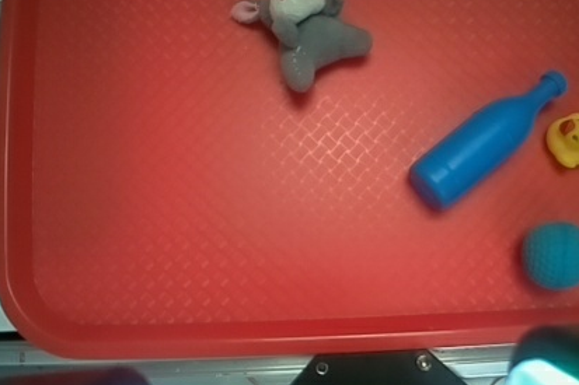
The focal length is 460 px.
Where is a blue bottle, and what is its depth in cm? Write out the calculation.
Location: (492, 135)
Opposite edges: (420, 195), (563, 76)
Size in pixels = √((563 − 420)² + (195 − 76)²) = 186 px
Real size ≈ 11.9 cm
Depth = focal length × real size ÷ size in pixels = 460 × 11.9 ÷ 186 = 29.4 cm
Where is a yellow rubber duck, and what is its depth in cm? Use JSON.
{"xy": [572, 135], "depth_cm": 27.0}
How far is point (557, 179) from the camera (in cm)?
29.1
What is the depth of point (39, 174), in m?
0.287
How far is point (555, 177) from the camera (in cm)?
29.1
